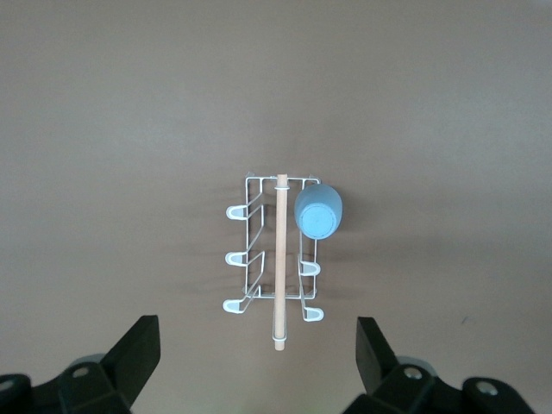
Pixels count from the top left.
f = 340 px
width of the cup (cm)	7
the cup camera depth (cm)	45
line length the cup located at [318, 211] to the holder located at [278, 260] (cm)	9
